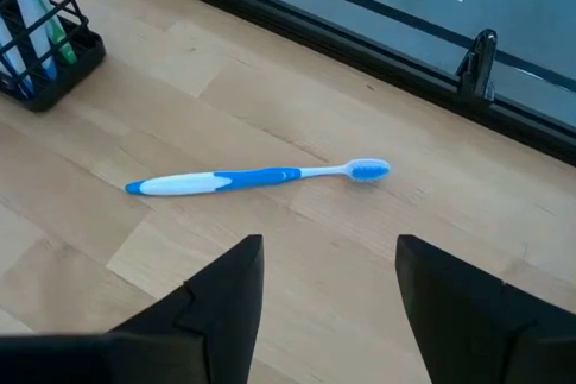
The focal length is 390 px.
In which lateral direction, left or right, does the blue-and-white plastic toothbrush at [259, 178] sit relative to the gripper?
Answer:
Left
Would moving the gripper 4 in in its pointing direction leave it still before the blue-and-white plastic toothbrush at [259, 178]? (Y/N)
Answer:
Y
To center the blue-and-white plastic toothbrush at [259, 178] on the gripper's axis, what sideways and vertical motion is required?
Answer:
Left by 1.5 in; down by 1.3 in
